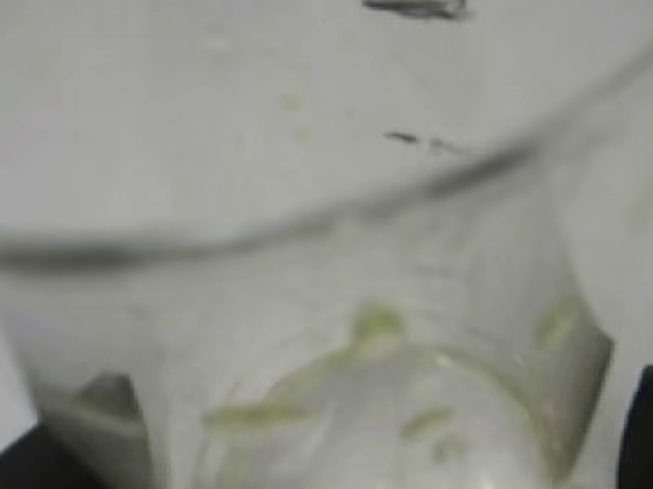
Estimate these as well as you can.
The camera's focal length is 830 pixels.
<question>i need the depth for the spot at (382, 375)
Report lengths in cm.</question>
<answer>13.9 centimetres.</answer>
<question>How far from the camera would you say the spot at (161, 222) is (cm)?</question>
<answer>17.3 centimetres.</answer>
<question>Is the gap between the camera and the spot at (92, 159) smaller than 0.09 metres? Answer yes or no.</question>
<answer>No.</answer>
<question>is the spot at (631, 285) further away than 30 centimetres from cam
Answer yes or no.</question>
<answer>No.</answer>
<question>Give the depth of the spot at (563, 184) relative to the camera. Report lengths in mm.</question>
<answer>163 millimetres.</answer>
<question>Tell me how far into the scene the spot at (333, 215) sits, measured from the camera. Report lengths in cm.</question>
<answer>16.8 centimetres.</answer>
